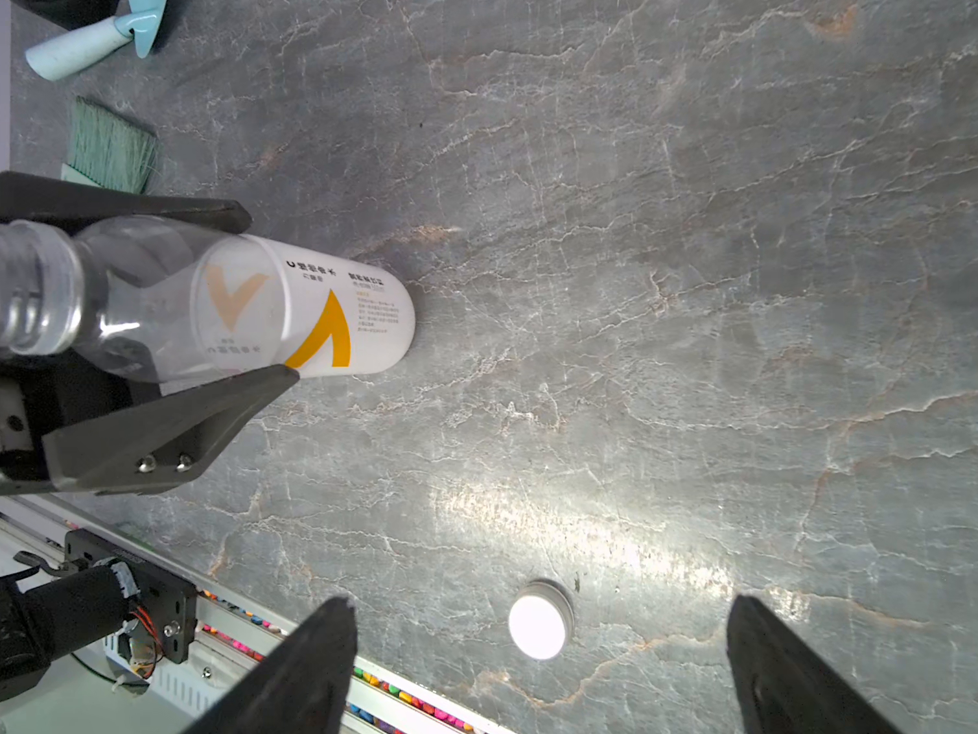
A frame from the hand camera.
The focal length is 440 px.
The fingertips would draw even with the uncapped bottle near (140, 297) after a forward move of 8 centimeters.
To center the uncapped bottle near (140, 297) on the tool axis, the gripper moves 14 centimeters left and 5 centimeters up.
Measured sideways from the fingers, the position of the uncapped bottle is 14 centimeters left.
